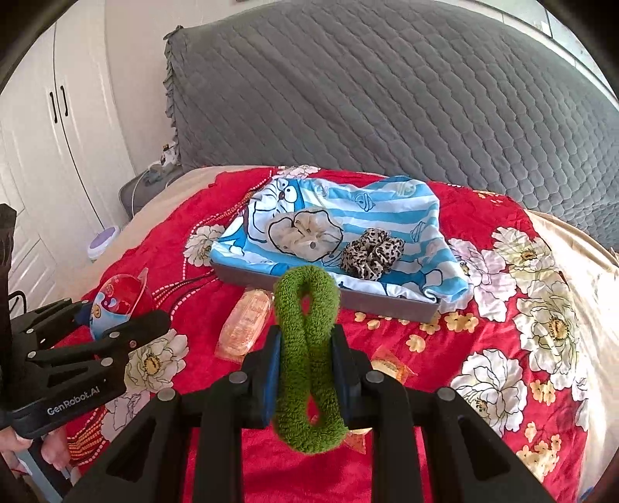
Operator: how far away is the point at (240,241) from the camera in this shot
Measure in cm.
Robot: 35.7 centimetres
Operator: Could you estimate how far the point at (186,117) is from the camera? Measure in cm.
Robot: 62.5 centimetres
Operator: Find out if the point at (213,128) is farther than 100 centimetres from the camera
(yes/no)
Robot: no
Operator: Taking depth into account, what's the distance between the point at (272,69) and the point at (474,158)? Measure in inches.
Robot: 23.4 inches
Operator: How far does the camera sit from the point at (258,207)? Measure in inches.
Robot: 14.9 inches
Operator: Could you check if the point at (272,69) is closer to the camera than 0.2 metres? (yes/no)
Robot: no
